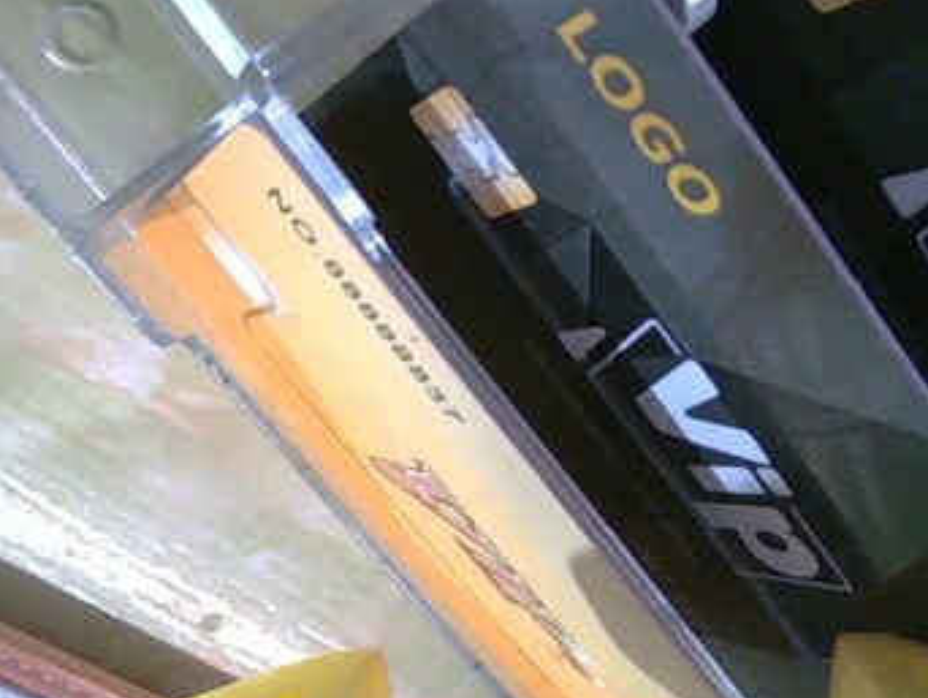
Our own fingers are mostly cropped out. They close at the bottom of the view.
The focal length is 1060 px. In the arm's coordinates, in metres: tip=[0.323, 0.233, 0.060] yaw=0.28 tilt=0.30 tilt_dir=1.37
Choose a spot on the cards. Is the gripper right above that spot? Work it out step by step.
Cards: at (733, 370)
Spot straight below the gripper: (597, 642)
Error right in the picture ≈ 0.009 m
Error up in the picture ≈ 0.032 m
Picture right, in the arm's axes = (cos(yaw), sin(yaw)) = (cos(0.28), sin(0.28)) = (0.961, 0.276)
Picture up, in the arm's axes = (-sin(yaw), cos(yaw)) = (-0.276, 0.961)
Move = error right × picture right + error up × picture up = 0.009 × (0.961, 0.276) + 0.032 × (-0.276, 0.961) = (0.000, 0.033) m
Goal = tip + move = (0.323, 0.233) + (0.000, 0.033) = (0.323, 0.266) m
Distance to move = √(0.000² + 0.033²) = 0.033 m
Lined up (within 0.02 m)? 0.033 ≥ 0.02, so no
